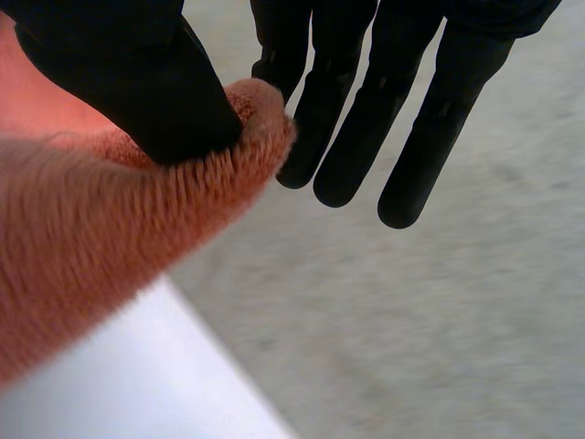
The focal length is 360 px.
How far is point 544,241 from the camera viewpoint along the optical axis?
546 mm

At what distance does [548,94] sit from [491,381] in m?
0.459

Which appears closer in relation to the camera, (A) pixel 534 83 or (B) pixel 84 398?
(B) pixel 84 398

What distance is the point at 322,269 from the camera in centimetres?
64.6

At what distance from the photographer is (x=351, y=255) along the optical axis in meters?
0.632

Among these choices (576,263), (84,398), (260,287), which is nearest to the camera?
(84,398)

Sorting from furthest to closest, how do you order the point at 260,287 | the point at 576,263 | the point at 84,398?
1. the point at 260,287
2. the point at 576,263
3. the point at 84,398

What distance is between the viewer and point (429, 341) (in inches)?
22.80

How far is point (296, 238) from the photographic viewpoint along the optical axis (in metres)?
0.667

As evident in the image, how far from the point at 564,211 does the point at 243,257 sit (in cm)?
53.6

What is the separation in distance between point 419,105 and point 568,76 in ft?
0.733

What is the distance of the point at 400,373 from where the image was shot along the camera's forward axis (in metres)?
0.586

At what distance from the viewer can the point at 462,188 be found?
590 millimetres

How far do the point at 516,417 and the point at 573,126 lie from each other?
45.0 centimetres

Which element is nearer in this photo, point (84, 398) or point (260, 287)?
point (84, 398)

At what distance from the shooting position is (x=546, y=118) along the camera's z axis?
564mm

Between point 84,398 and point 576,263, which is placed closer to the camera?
point 84,398

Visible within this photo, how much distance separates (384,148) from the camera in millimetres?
636

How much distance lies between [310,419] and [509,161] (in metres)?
0.545

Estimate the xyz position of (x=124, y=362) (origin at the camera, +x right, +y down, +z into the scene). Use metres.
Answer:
(-0.218, 0.193, 0.473)

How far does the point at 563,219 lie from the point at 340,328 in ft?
1.273

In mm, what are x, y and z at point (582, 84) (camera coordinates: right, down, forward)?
(455, -205, 554)

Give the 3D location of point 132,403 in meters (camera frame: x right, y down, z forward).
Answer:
(-0.189, 0.226, 0.431)
